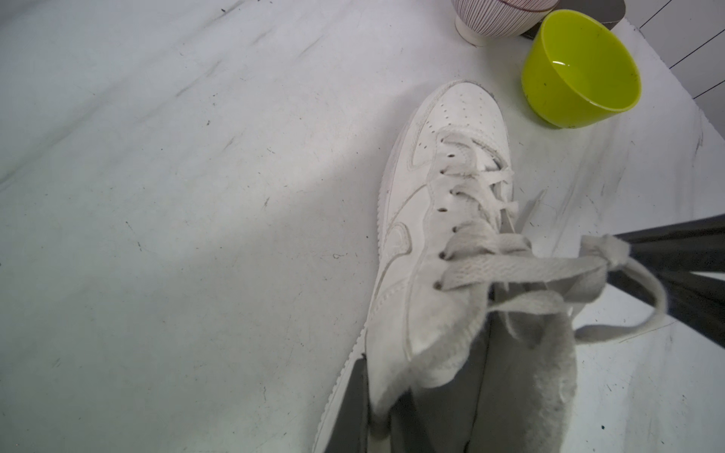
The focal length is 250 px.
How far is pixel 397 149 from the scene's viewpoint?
15.6 centimetres

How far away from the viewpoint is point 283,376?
0.151 m

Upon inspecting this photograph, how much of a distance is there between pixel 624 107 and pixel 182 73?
1.229ft

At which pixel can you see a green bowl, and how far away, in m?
(558, 105), 0.237 m

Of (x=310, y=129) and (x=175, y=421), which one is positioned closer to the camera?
(x=175, y=421)

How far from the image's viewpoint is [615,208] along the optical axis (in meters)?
0.256

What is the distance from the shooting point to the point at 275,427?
144 millimetres

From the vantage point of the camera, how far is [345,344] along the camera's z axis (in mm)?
164

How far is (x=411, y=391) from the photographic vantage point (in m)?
0.069

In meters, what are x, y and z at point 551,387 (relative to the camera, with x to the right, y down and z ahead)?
(0.055, 0.046, 0.078)

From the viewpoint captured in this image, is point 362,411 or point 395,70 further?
point 395,70

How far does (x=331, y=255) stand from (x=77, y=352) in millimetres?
141

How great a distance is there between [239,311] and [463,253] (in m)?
0.138

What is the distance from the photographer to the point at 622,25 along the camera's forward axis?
36.8 centimetres

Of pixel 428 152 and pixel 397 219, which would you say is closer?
pixel 397 219

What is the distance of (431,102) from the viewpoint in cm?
16.3

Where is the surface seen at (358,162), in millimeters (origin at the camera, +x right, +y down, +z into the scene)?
(-10, -48, 202)

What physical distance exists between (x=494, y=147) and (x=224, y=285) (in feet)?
0.599
